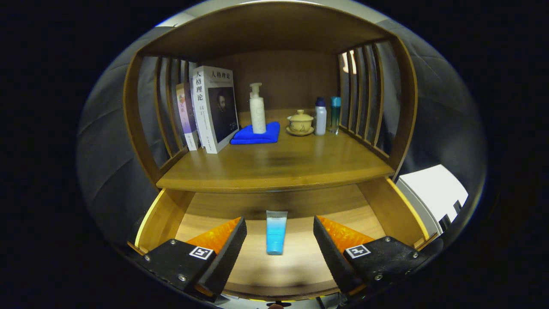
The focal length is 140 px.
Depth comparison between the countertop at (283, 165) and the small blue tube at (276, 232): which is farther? the countertop
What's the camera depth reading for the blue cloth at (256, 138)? around 15.0 in
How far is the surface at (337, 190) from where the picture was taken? around 13.7 in
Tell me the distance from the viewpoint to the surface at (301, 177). around 9.4 in
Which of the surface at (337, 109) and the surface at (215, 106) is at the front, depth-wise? the surface at (215, 106)
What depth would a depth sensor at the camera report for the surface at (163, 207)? around 8.1 in
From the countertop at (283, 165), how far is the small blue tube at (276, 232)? around 5.9 in
